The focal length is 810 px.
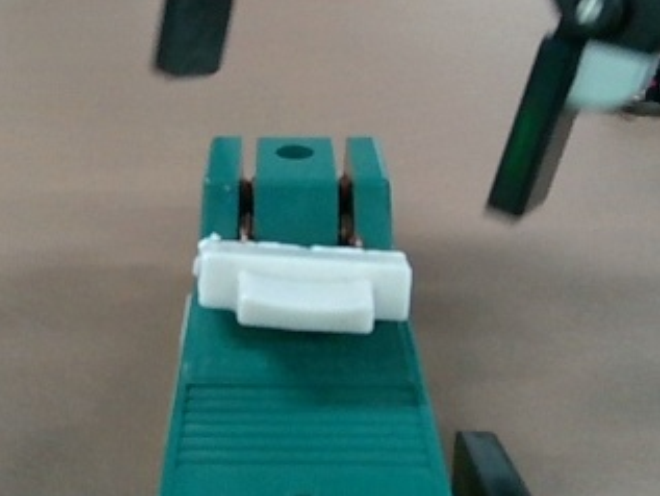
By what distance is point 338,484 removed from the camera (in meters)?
0.126

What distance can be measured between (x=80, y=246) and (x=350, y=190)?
0.345ft

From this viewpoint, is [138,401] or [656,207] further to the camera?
[656,207]

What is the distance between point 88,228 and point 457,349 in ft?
0.412

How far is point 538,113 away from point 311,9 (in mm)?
411

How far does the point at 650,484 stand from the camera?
170mm

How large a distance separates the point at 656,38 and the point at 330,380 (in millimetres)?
85

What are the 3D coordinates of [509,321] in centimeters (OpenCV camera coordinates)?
(4.7, 1.9, 21.9)

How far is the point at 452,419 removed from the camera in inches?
7.30

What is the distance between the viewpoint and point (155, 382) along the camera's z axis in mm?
192

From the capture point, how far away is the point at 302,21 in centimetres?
51.5

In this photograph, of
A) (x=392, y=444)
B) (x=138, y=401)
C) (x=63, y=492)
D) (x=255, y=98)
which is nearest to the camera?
(x=392, y=444)

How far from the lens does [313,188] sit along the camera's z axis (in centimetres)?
17.7

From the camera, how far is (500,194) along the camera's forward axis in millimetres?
176

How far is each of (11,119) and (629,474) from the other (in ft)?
0.941

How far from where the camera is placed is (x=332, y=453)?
0.131 m

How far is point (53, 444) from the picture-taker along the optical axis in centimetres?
17.3

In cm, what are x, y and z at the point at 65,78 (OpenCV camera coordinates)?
(-13.7, -8.8, 40.3)

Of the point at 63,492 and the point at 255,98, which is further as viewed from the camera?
the point at 255,98

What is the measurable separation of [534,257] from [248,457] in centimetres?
14.5

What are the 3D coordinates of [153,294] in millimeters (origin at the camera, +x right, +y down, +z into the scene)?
(-50, 13, 226)

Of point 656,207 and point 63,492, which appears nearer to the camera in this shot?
point 63,492

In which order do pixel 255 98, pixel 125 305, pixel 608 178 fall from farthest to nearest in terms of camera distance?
pixel 255 98 > pixel 608 178 > pixel 125 305
